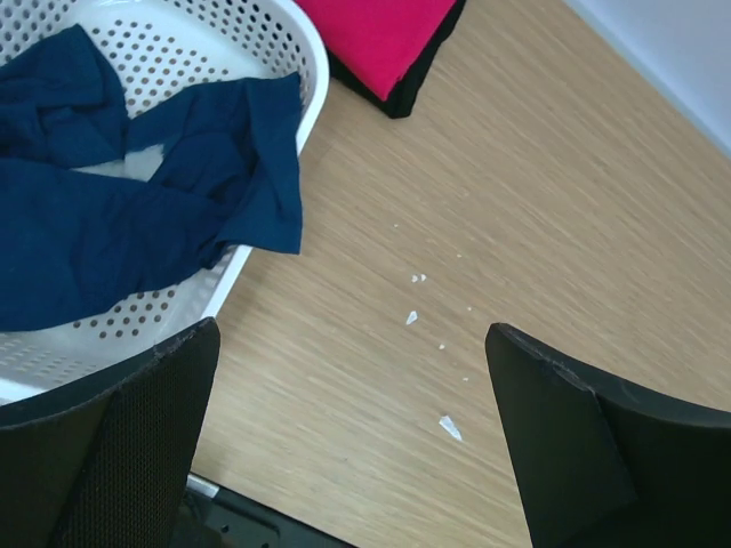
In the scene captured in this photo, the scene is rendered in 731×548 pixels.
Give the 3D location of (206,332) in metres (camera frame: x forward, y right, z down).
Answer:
(0.137, -0.049, 0.017)

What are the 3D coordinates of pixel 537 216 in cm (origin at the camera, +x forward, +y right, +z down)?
(54.0, 20.6, -7.3)

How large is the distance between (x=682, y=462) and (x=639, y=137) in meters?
0.680

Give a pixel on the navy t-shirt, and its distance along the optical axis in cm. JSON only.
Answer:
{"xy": [115, 234], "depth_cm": 35.7}

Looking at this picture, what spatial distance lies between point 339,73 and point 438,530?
1.572 feet

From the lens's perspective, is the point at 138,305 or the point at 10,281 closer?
the point at 10,281

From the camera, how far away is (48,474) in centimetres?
6.6

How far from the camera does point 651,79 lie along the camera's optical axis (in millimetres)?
635

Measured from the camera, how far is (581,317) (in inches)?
21.65

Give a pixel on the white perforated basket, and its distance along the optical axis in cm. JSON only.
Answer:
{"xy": [314, 86], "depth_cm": 36.7}

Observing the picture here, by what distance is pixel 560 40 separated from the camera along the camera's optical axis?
57.9 centimetres

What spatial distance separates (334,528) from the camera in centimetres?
42.7

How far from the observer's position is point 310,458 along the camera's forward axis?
42.5cm

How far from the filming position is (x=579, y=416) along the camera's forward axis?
0.291 ft

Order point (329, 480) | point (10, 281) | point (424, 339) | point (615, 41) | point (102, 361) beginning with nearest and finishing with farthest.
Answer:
point (10, 281), point (102, 361), point (329, 480), point (424, 339), point (615, 41)

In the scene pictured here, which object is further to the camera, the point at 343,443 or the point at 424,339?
the point at 424,339

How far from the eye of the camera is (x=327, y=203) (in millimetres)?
451

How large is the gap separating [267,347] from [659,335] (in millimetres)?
513
